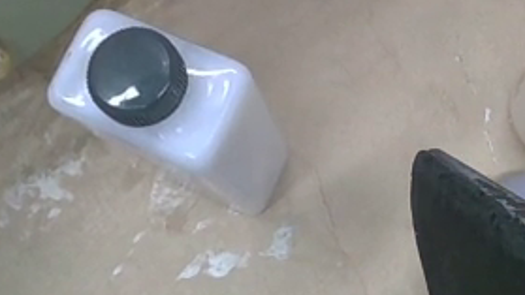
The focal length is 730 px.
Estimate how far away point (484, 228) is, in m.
0.107
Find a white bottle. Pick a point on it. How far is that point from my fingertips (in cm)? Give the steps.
Where the fingertips would meet: at (192, 171), depth: about 14.8 cm
White bottle: at (179, 102), depth: about 27.0 cm
Forward = object depth - fingertip depth = 27.0 - 14.8 = 12.2 cm
Right of the fingertips: about -1.2 cm
Down from the fingertips: about -0.5 cm
Distance = sqrt(forward^2 + right^2 + down^2) = sqrt(12.2^2 + (-1.2)^2 + (-0.5)^2) = 12.3 cm
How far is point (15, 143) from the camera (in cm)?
45.8
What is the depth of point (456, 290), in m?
0.120
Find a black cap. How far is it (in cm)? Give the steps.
Position in the image: (138, 68)
Edges: (102, 42), (173, 112)
Apparent span = sqrt((173 - 102)^2 + (112 - 42)^2) = 100 px
True span: about 3.6 cm
Distance from the camera = focal length * true span / apparent span = 730 * 3.6 / 100 = 26.3 cm
